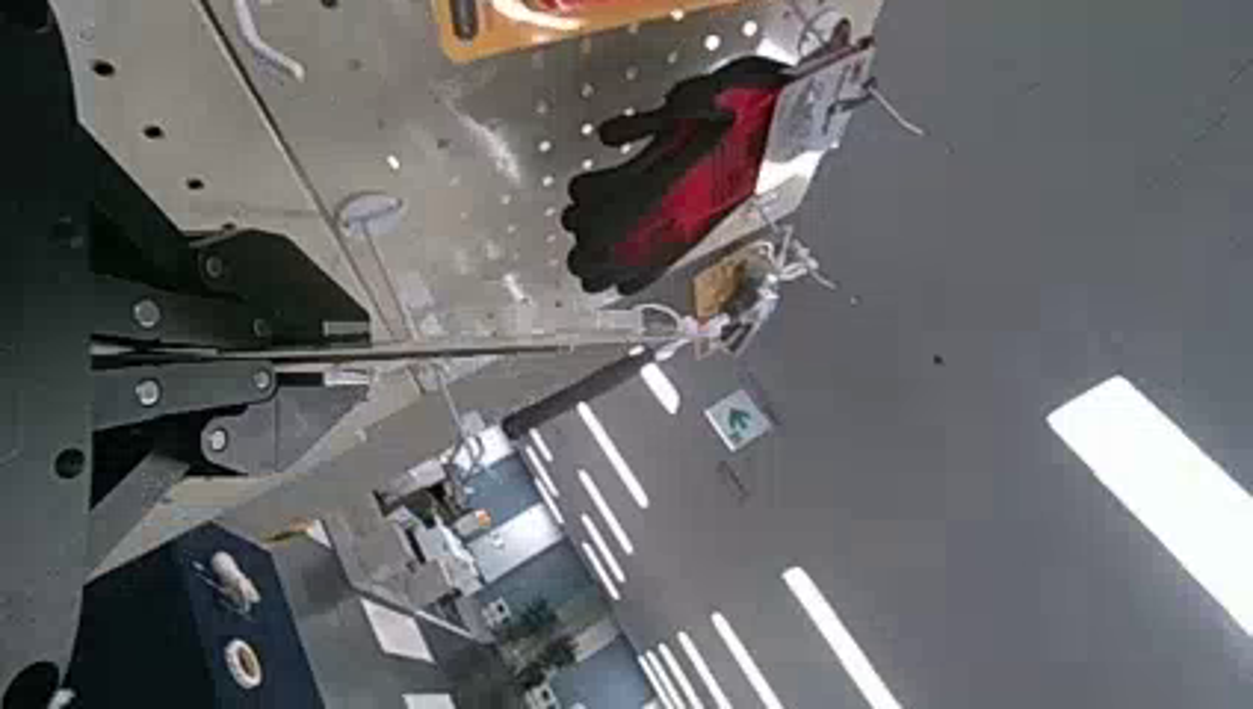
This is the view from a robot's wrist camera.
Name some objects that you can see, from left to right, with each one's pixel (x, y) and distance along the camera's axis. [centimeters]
1. white plastic hook: [258, 45], 24.6 cm
2. red black glove: [630, 223], 33.7 cm
3. ceiling light: [1204, 518], 132.9 cm

